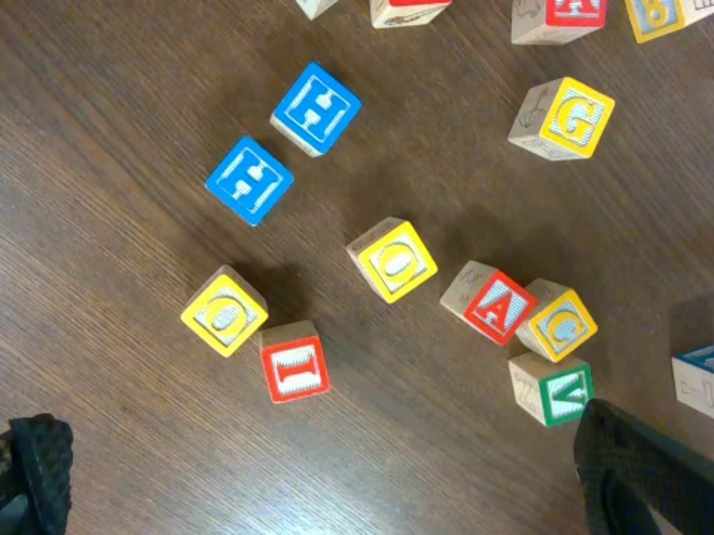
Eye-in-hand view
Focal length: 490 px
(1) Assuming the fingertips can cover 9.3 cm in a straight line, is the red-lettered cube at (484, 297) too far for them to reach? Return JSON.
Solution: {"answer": true}
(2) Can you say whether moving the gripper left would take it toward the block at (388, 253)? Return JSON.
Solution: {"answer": false}
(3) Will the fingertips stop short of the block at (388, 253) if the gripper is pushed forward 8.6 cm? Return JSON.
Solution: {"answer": true}
